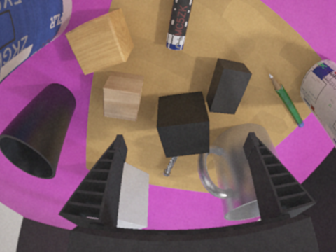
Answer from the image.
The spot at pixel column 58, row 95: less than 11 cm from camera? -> no
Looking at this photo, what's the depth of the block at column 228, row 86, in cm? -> 14.3 cm
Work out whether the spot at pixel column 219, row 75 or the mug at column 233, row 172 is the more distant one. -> the mug at column 233, row 172
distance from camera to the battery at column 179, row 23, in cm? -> 11.3 cm
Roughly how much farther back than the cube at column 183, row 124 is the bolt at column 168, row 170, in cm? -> 12.0 cm
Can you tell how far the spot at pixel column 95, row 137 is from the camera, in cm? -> 22.3 cm
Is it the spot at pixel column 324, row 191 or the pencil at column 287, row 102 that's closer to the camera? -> the pencil at column 287, row 102
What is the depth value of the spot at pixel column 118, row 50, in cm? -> 10.7 cm
